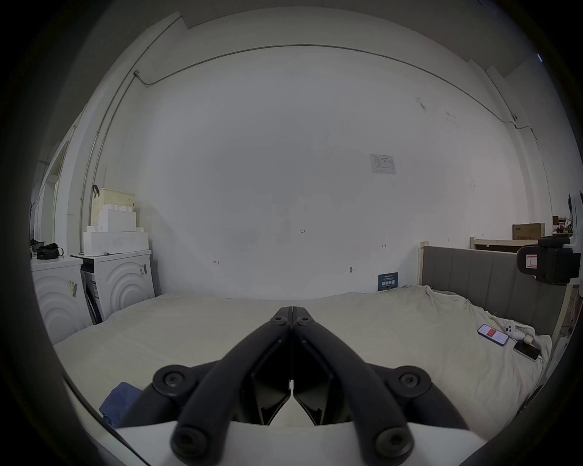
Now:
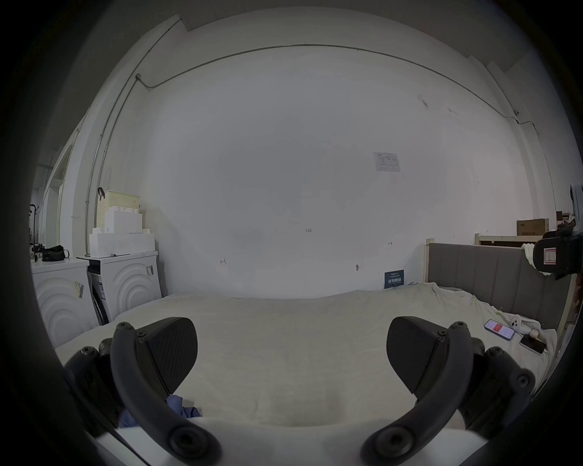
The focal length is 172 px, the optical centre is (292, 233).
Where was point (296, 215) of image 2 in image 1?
[290, 216]
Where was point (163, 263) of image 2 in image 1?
[156, 262]
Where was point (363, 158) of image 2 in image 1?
[359, 160]
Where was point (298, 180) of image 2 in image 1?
[293, 181]
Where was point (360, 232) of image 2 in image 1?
[354, 234]
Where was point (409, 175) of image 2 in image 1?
[404, 177]
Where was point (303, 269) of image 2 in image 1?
[296, 271]
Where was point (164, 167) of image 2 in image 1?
[159, 165]
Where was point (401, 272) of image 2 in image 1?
[395, 275]
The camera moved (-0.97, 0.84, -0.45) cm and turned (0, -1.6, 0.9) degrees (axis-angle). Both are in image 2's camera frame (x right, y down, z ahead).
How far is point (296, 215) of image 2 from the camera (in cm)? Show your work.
Same point in image 1: (290, 216)
Lens distortion: small
With the camera's turn undone = (290, 216) rotated by (0, 1.6, -0.9) degrees = (295, 216)
Parallax in x = 295 - 296 = -1 px, too small to triangulate
Depth by eye: about 118.6 cm
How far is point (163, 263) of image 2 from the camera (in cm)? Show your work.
Same point in image 1: (156, 262)
Lens distortion: too large to triangulate
Depth by eye: about 124.4 cm
